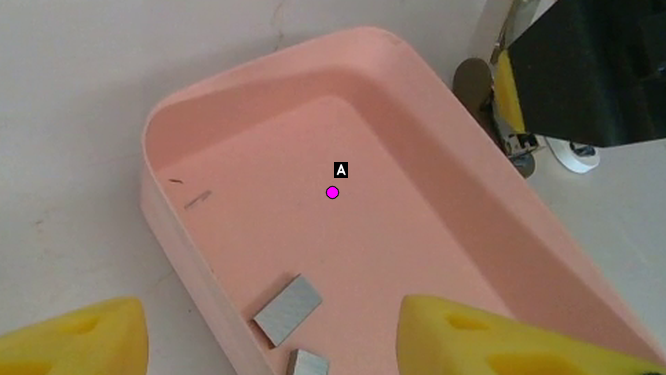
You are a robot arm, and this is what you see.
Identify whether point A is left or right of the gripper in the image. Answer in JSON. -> {"result": "right"}
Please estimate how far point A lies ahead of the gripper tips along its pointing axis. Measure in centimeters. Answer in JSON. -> {"result_cm": 12.5}
